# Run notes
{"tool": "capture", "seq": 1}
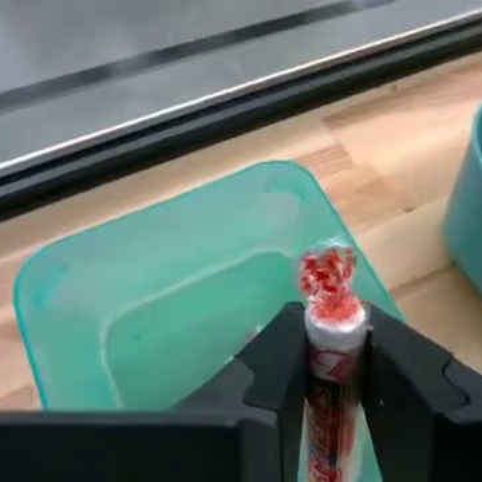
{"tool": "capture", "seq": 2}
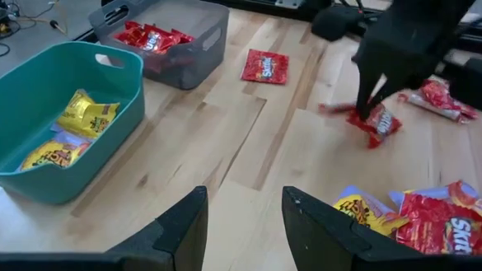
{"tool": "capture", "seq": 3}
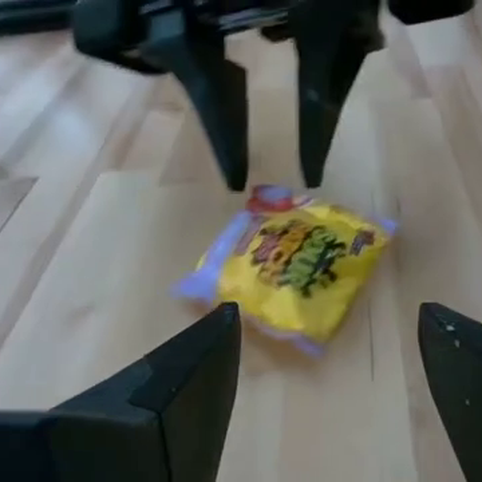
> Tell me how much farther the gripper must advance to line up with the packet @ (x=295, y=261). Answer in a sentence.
Along the gripper's pointing direction, the packet @ (x=295, y=261) lies ahead of the fingertips by 72 mm.
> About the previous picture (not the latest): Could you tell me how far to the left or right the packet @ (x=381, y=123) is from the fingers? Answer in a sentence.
Laterally, the packet @ (x=381, y=123) lies away from the gripper tips by 201 mm to the right.
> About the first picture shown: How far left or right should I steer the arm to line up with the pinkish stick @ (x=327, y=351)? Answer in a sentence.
Lining my fingers up with the pinkish stick @ (x=327, y=351) takes a sideways move of 3 mm to the left.
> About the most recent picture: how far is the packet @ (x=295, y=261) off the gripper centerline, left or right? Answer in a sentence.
I need to move sideways to line up with the packet @ (x=295, y=261), and the move is 9 mm to the left.
